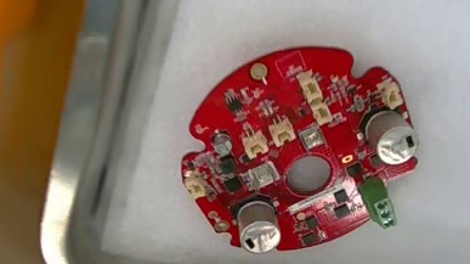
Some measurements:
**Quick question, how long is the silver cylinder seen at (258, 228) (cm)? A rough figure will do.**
2

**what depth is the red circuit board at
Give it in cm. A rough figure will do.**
18

